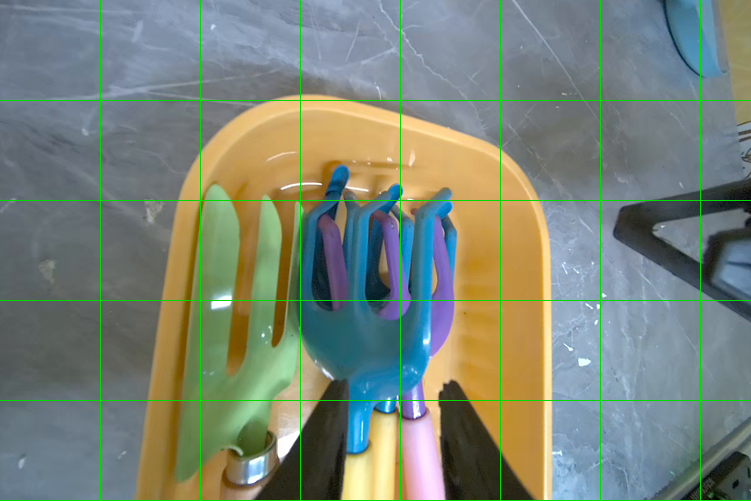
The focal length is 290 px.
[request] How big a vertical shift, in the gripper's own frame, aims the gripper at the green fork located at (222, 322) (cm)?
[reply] 1.5 centimetres up
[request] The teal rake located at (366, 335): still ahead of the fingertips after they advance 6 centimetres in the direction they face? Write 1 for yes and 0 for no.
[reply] 0
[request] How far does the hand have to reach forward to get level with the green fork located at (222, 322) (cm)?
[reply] about 1.5 centimetres
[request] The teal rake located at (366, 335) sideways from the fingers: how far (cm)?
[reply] 0.9 centimetres to the left
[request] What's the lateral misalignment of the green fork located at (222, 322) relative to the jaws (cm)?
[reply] 5.8 centimetres to the left
